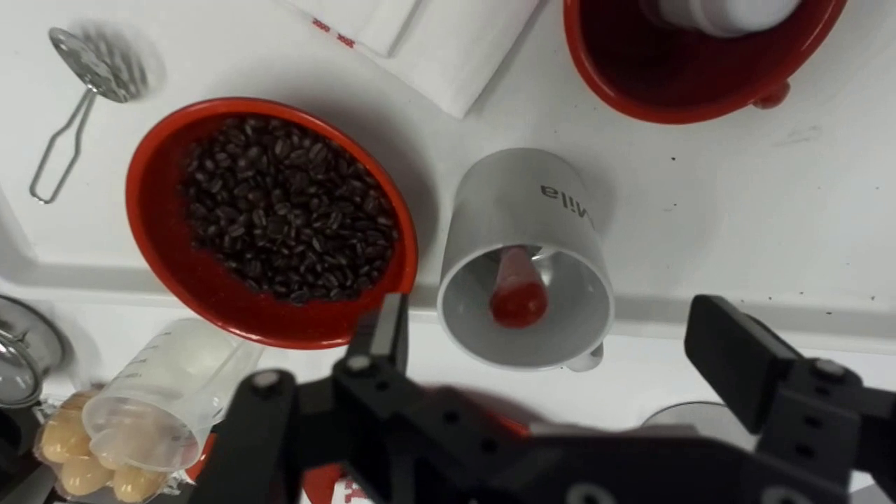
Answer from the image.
Operator: Is the pale grey mug @ x=519, y=192's width under 0.1 m?
(a) Yes
(b) No
Robot: a
Operator: Report the depth value at the red bowl @ x=157, y=211.
(a) 0.028 m
(b) 0.297 m
(c) 0.136 m
(d) 0.062 m
Robot: b
Operator: Length of the pale grey mug @ x=519, y=192?
(a) 0.079 m
(b) 0.120 m
Robot: b
